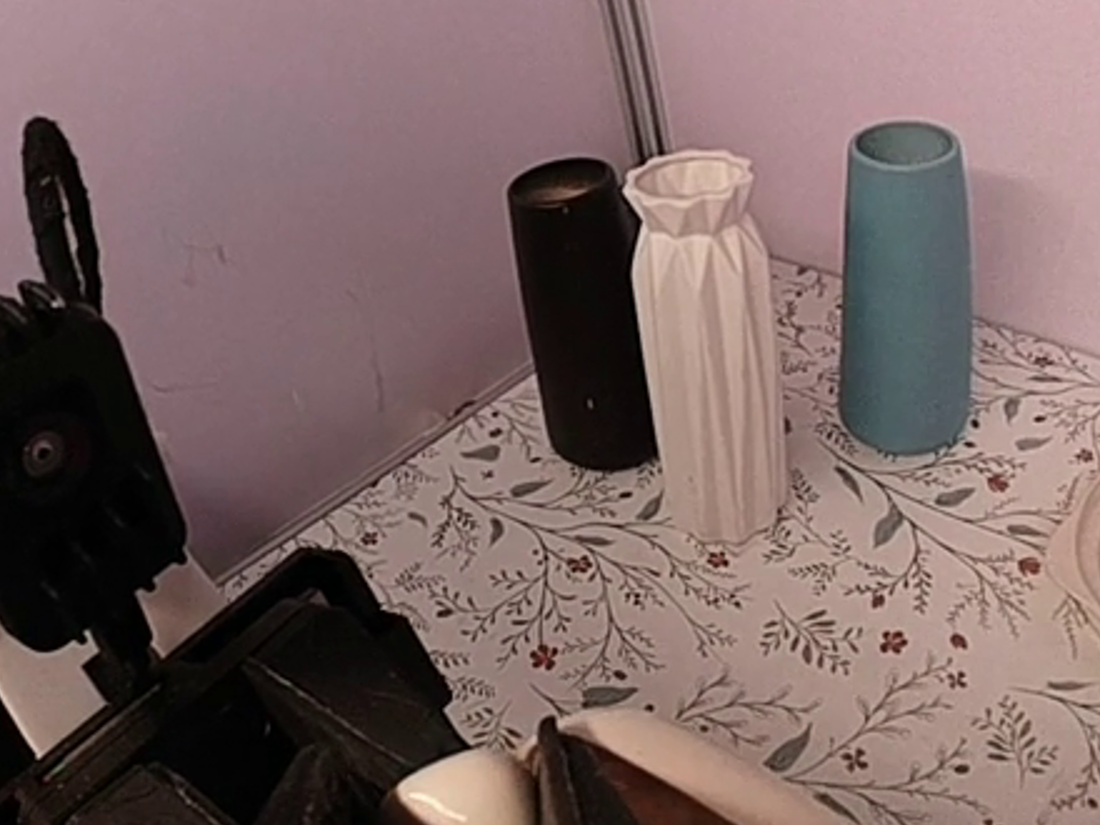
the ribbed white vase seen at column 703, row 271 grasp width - 7.3 cm.
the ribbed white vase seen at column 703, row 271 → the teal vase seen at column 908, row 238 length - 14.2 cm.
